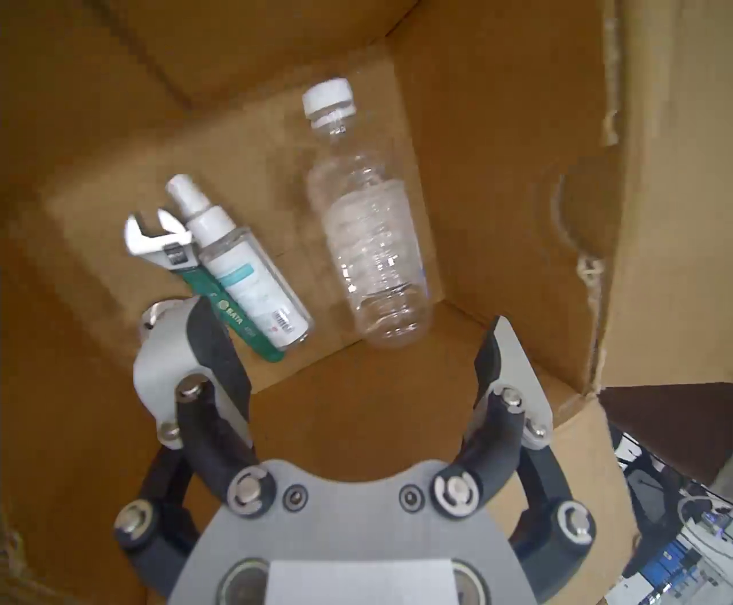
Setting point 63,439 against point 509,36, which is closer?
point 509,36

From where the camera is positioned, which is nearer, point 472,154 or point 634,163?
point 634,163

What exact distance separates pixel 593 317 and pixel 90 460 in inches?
11.75

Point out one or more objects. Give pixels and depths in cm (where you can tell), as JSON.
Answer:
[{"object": "adjustable wrench", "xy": [167, 243], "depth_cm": 17.9}, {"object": "clear plastic bottle", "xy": [369, 246]}, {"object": "small white spray bottle", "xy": [243, 271], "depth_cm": 18.7}]

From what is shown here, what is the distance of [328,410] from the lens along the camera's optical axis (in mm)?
223

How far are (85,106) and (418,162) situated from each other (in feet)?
0.62

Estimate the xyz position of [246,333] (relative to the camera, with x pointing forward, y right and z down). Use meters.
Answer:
(0.224, -0.090, 0.022)

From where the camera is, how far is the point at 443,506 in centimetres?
5.4

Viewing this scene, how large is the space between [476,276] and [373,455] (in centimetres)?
14.6

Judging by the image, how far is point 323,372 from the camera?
0.844 ft

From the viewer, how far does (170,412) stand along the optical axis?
0.08 meters

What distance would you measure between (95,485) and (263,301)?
0.15 meters

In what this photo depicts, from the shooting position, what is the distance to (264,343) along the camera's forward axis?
230 mm

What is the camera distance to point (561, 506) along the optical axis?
61 millimetres

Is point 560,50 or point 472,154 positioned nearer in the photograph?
point 560,50

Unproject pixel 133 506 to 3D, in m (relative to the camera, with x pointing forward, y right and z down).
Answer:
(0.061, -0.054, 0.048)

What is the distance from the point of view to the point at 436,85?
0.497ft

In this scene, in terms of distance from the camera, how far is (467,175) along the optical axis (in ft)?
0.54
